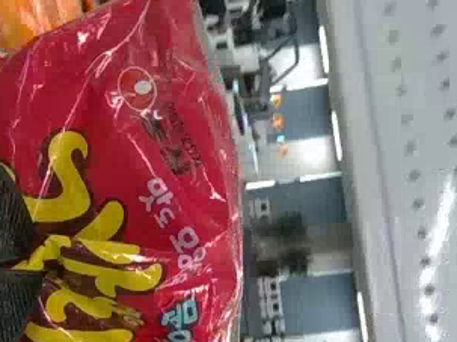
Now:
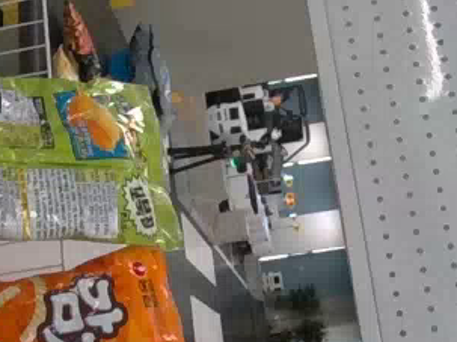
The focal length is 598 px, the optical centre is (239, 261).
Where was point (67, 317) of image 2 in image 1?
out of view
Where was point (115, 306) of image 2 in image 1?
out of view
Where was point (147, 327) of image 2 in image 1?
out of view
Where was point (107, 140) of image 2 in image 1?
out of view
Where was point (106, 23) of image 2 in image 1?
out of view
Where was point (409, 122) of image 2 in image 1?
out of view
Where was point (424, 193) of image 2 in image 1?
out of view
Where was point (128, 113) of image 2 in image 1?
out of view
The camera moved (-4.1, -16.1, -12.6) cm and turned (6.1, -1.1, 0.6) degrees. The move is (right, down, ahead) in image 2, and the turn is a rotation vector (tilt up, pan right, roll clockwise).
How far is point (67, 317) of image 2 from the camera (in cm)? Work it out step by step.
Same point in image 1: out of view, so can't triangulate
Depth by eye ≈ 43.8 cm
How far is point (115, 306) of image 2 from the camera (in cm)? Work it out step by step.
Same point in image 1: out of view, so can't triangulate
Depth by eye ≈ 45.7 cm
